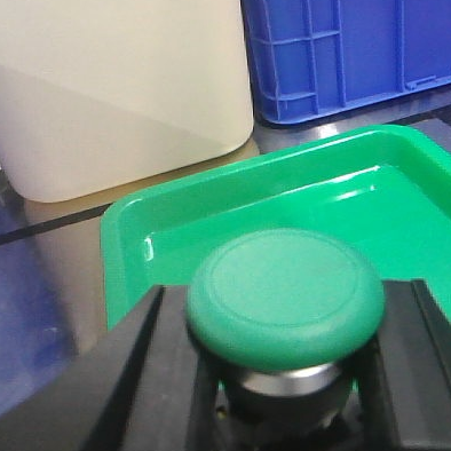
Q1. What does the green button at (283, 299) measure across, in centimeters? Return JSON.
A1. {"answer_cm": 3.7}

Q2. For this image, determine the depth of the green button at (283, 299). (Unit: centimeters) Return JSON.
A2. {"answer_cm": 10.6}

